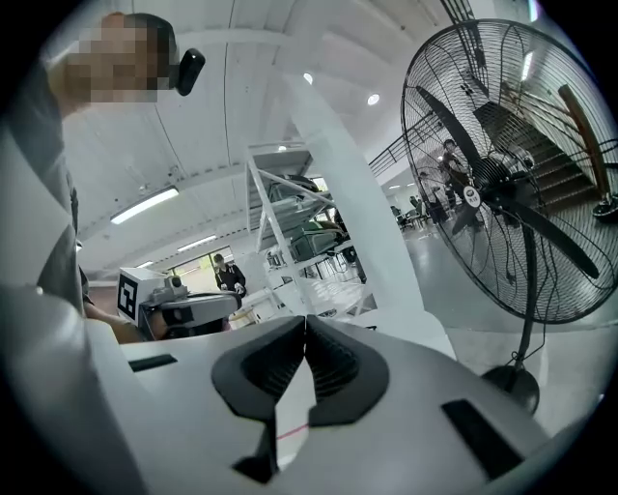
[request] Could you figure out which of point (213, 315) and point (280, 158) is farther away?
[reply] point (280, 158)
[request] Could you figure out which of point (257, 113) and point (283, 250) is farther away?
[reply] point (257, 113)
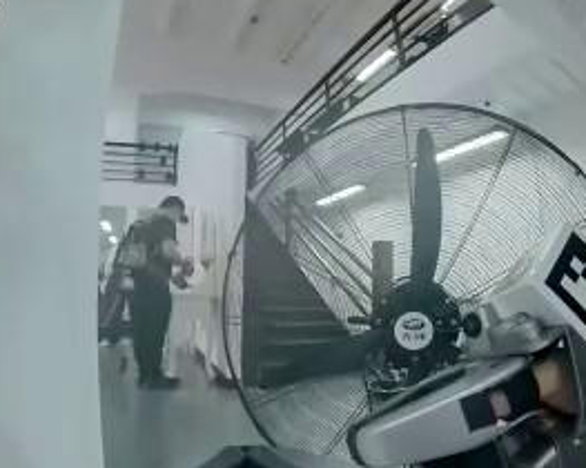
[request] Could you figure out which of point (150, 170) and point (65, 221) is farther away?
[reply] point (150, 170)
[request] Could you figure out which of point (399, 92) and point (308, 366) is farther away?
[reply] point (399, 92)
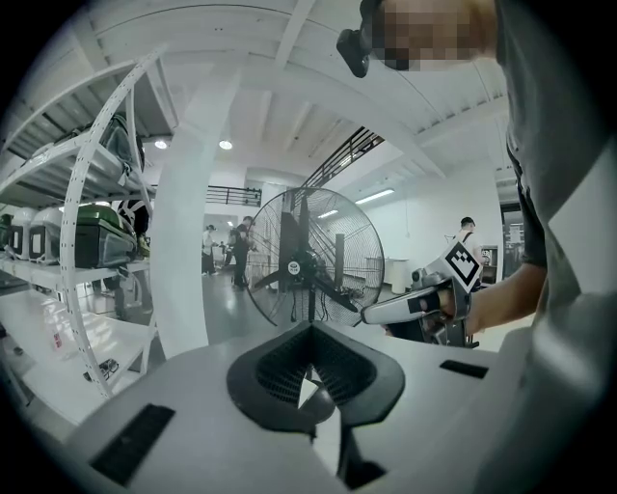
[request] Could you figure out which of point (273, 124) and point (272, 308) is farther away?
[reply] point (273, 124)
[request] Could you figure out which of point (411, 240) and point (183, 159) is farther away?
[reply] point (411, 240)
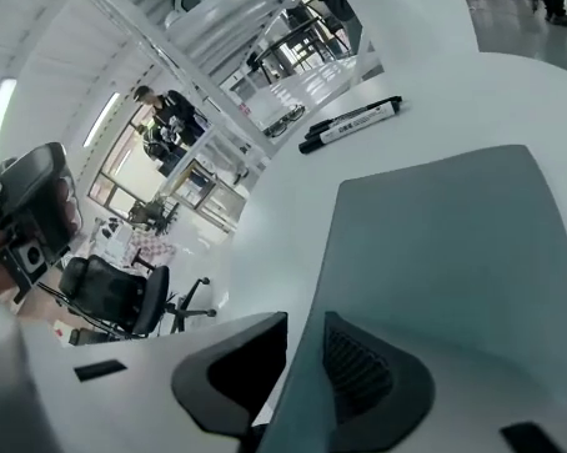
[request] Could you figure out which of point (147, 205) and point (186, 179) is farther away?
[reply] point (147, 205)
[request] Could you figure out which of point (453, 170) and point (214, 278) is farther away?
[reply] point (214, 278)
